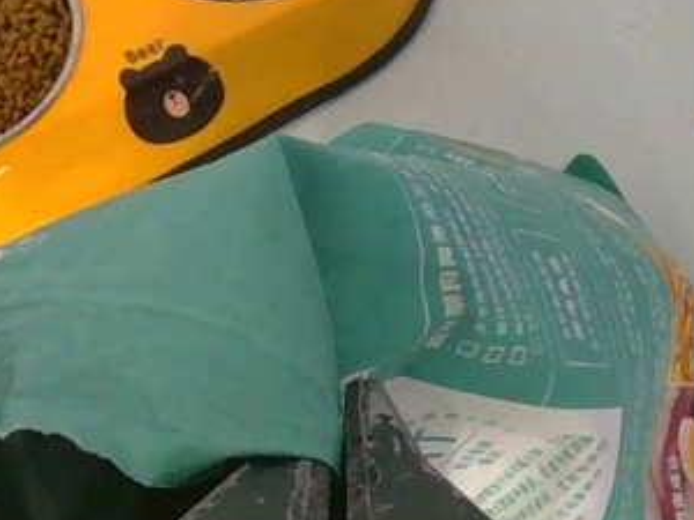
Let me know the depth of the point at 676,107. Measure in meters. 0.524 meters
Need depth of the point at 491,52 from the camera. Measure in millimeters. 542 millimeters
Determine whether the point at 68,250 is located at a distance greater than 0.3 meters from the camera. no
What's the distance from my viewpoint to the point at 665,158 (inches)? 20.2 inches
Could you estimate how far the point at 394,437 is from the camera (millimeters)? 116 millimeters
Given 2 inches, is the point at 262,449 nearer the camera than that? no
